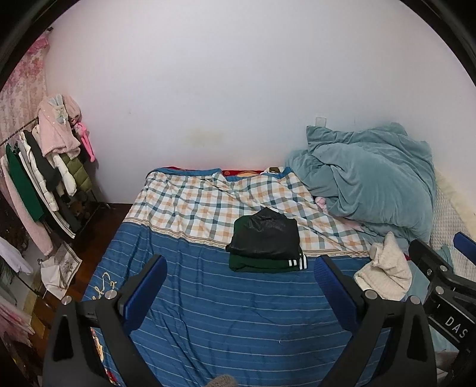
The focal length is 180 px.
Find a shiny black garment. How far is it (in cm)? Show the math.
Position in the image: (266, 235)
Edges: (236, 231), (298, 235)
Apparent size = √((298 − 236)² + (235 − 231)²) = 62 px
Physical size ≈ 25.7 cm
Depth = focal length × physical size / apparent size = 180 × 25.7 / 62 = 74.6 cm
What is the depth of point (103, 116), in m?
1.02
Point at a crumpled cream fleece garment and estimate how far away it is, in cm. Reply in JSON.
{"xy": [387, 271], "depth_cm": 55.2}
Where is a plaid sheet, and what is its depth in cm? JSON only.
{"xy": [208, 205], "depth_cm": 99.6}
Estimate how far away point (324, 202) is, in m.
0.88
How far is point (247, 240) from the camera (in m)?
0.70
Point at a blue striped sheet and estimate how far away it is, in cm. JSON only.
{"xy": [238, 313], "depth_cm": 56.1}
